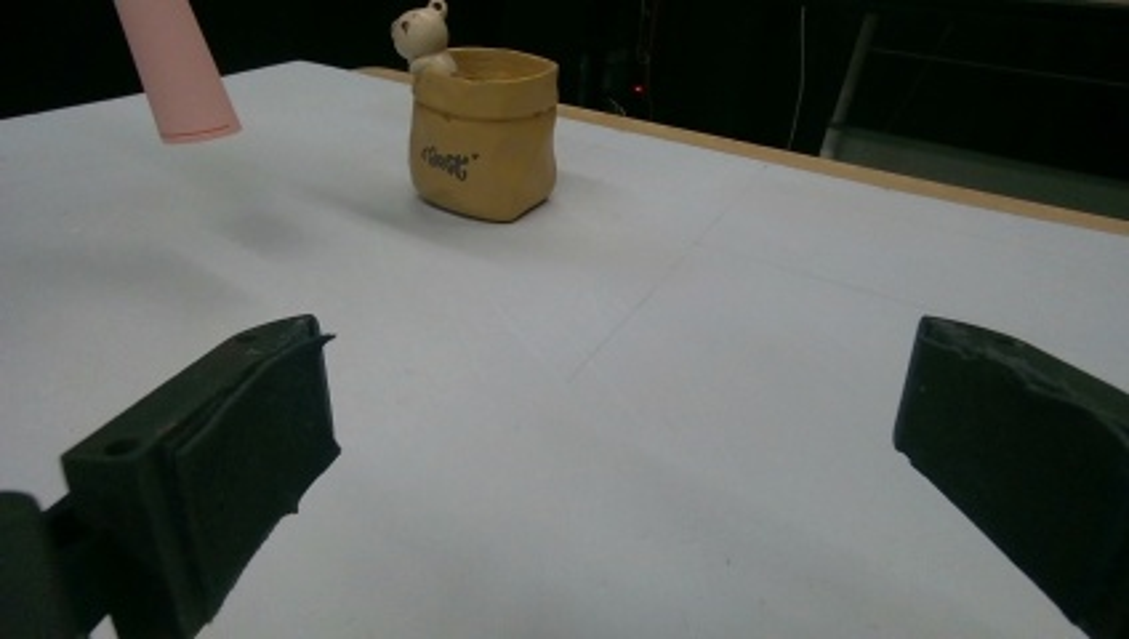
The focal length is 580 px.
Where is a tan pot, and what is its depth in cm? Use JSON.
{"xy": [483, 113], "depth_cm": 28.8}
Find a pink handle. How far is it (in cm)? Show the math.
Location: (190, 102)
Opposite edges: (143, 78), (208, 54)
Size in the image = sqrt((208 - 143)^2 + (78 - 54)^2) = 69 px
Physical size ≈ 2.7 cm
Depth = focal length * physical size / size in the image = 580 * 2.7 / 69 = 22.7 cm
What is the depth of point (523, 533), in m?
0.165
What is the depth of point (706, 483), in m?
0.181
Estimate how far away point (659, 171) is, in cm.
39.7
